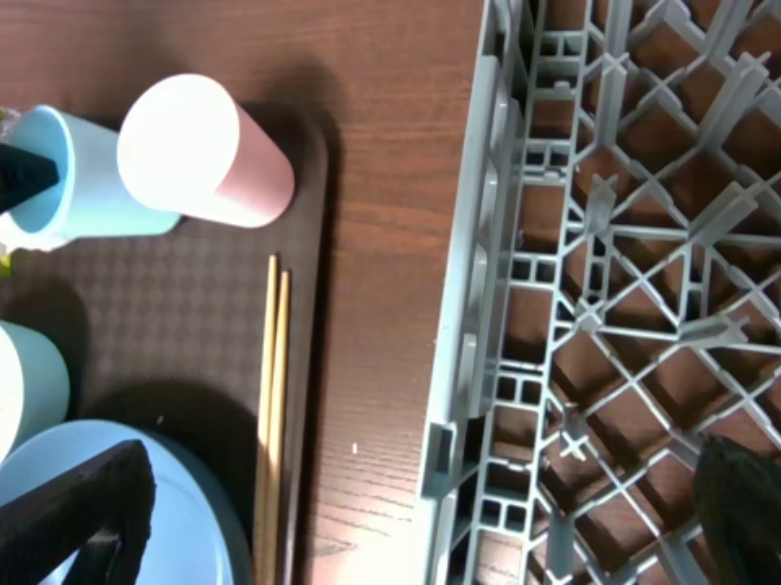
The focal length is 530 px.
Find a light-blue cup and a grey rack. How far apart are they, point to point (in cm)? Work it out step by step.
Light-blue cup: at (87, 208), depth ≈ 30.4 cm
Grey rack: at (542, 62), depth ≈ 30.8 cm
Offset in the image plane ≈ 27.8 cm
Depth offset = 30.8 - 30.4 = 0.4 cm
Straight-line distance = √(offset in the image plane² + depth offset²) = √(27.8² + 0.4²) = 27.8 cm
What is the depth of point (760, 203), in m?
0.273
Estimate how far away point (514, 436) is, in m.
0.296
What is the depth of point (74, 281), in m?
0.394
